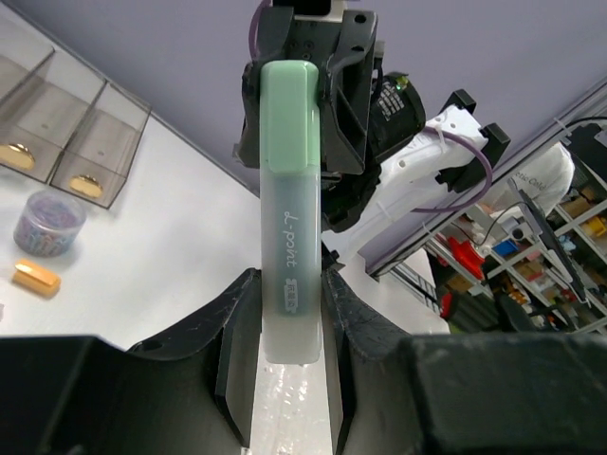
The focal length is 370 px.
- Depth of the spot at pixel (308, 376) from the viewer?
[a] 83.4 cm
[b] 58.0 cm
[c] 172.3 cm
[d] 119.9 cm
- [b]
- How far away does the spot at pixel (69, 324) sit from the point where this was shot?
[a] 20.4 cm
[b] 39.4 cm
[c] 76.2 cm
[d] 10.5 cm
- [b]
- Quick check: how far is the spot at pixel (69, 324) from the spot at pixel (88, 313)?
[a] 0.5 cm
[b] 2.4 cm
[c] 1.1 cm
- [b]
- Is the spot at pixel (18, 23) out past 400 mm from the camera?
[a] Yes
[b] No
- [a]
